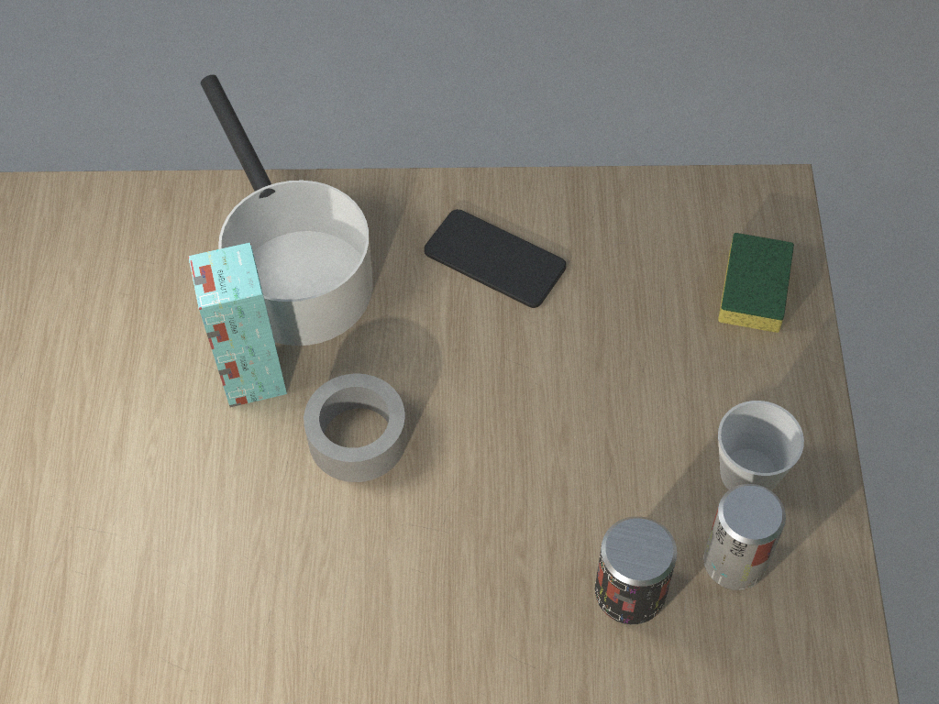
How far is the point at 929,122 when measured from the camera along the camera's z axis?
266.7 cm

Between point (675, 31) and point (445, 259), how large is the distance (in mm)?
1281

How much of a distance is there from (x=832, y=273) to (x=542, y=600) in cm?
121.2

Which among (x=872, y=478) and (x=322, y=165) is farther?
(x=322, y=165)

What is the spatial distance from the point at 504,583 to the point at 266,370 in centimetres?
34.9

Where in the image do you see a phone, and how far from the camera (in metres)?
[495,258], 1.708 metres

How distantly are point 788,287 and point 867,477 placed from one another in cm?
73.7

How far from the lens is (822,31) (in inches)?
109.92

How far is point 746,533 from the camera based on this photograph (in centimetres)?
139.1

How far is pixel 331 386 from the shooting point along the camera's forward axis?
157.1 cm

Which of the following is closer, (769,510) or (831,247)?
(769,510)

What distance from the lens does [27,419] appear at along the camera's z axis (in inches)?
63.36

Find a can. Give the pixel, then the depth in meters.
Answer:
[635, 569], 1.385 meters

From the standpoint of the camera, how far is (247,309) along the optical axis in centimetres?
146.5

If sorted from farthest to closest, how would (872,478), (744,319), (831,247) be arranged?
(831,247)
(872,478)
(744,319)

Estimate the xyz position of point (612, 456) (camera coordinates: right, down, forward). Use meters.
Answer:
(0.157, 0.115, 1.574)

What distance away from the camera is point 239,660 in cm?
145.7

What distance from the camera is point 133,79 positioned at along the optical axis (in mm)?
2751

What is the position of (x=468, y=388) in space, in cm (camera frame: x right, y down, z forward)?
(-0.2, 4.1, 162.3)
